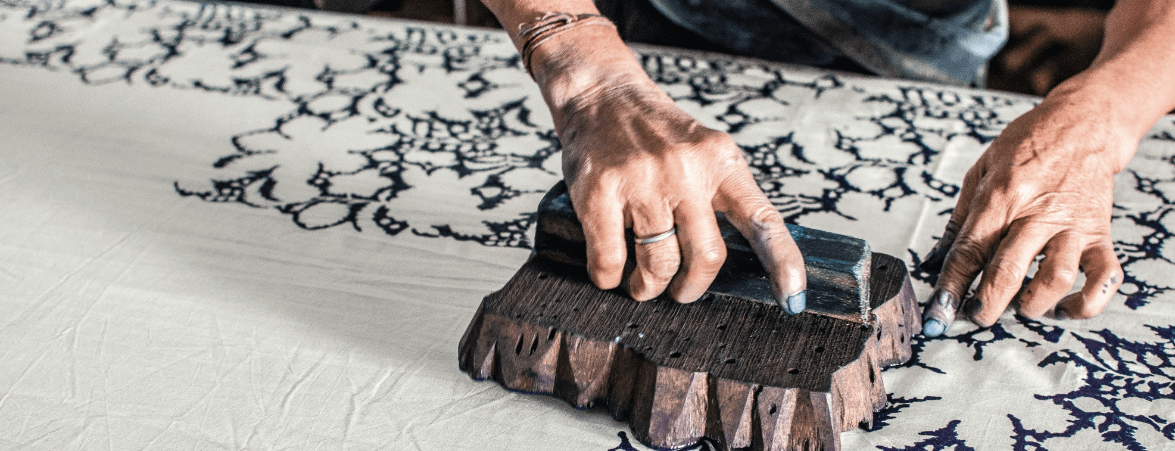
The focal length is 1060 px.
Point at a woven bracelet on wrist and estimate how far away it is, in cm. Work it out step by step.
Location: (552, 28)
Edges: (521, 43), (602, 15)
Size in the image = sqrt((602 - 521)^2 + (43 - 15)^2) = 86 px
Actual size ≈ 5.5 cm
Depth = focal length * actual size / size in the image = 1060 * 5.5 / 86 = 67.8 cm
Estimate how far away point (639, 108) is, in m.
0.638
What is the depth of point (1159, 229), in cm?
78.4
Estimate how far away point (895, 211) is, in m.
0.811
